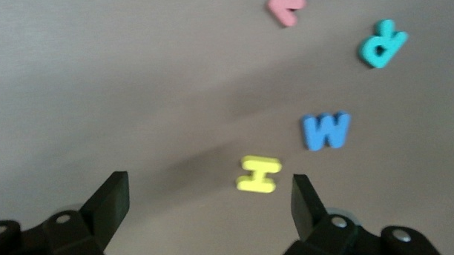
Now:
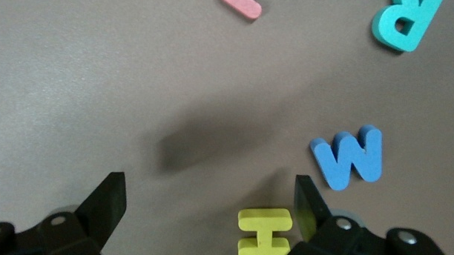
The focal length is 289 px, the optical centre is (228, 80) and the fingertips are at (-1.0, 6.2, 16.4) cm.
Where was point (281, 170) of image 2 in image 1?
[278, 131]
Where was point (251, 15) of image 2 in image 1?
[287, 24]
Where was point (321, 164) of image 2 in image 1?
[306, 132]
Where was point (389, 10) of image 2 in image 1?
[372, 39]
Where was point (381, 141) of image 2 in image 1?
[349, 122]
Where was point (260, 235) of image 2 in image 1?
[255, 174]
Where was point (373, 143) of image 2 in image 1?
[344, 123]
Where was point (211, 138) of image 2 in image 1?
[234, 102]
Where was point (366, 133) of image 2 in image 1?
[340, 116]
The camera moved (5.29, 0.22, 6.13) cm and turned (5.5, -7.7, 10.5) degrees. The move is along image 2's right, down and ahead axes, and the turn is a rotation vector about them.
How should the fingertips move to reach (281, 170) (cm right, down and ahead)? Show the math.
Same point in image 1: (278, 131)
Lens distortion: small
Without the rotation = (278, 131) rotated by (-5.5, 7.7, -10.5) degrees = (332, 148)
Disparity in x = 332 - 281 = 51 px
Pixels from centre = 332 - 228 = 104 px
Depth = (focal length * move right - pixels from centre * move ahead) / disparity = (289 * 5.29 - 104 * 6.13) / 51 = (1528.81 - 637.52) / 51 = 891.29 / 51 = 17.5 cm
Right of the camera = (x - centre x) * depth / focal length = (281 - 228) * 17.5 / 289 = 3.2 cm
Down from the camera = (y - centre y) * depth / focal length = (170 - 80) * 17.5 / 289 = 5.4 cm
From the fingertips = (right, down, depth) - fingertips = (3.2, 5.4, 17.5) - (-1.0, 6.2, 16.4) = (4.2, -0.8, 1.1) cm
Between the fingers? maybe
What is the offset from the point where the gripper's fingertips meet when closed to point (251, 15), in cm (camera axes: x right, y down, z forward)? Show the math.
Same point in image 1: (287, 24)
Lens distortion: small
Without the rotation = (287, 24) rotated by (-5.5, 7.7, -10.5) degrees = (318, 37)
Disparity in x = 318 - 251 = 67 px
Pixels from centre = 318 - 228 = 90 px
Depth = (focal length * move right - pixels from centre * move ahead) / disparity = (289 * 5.29 - 90 * 6.13) / 67 = (1528.81 - 551.7) / 67 = 977.11 / 67 = 14.6 cm
Right of the camera = (x - centre x) * depth / focal length = (251 - 228) * 14.6 / 289 = 1.2 cm
Down from the camera = (y - centre y) * depth / focal length = (15 - 80) * 14.6 / 289 = -3.3 cm
From the fingertips = (right, down, depth) - fingertips = (1.2, -3.3, 14.6) - (-1.0, 6.2, 16.4) = (2.2, -9.5, -1.8) cm
Between the fingers? no
